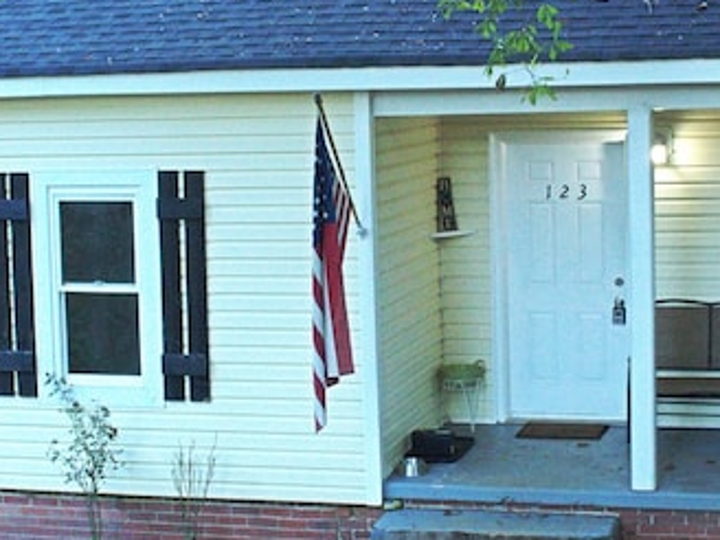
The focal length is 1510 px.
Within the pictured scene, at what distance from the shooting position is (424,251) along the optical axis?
413 inches

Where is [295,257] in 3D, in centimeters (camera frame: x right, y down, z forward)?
(-40, -7, 925)

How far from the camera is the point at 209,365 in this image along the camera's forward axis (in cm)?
946

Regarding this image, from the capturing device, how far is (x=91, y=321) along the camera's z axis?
32.0 ft

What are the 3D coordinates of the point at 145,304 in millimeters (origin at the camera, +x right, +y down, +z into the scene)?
(-1351, 214, 9588)

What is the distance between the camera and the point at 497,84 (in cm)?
847

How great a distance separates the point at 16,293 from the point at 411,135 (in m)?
2.80

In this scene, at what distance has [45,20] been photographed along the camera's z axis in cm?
1010

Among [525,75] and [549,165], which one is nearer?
[525,75]

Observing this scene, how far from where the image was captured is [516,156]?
10780mm

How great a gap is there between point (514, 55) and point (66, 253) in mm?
3201

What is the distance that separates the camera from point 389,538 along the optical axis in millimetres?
9004

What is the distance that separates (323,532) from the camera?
30.9 feet

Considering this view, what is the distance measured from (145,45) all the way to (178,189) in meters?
0.94

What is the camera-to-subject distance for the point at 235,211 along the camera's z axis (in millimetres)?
9359

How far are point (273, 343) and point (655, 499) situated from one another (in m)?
2.49

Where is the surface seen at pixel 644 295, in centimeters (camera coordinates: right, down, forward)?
(167, 15, 884)

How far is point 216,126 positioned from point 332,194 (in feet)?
3.12

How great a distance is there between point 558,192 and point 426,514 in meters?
2.75
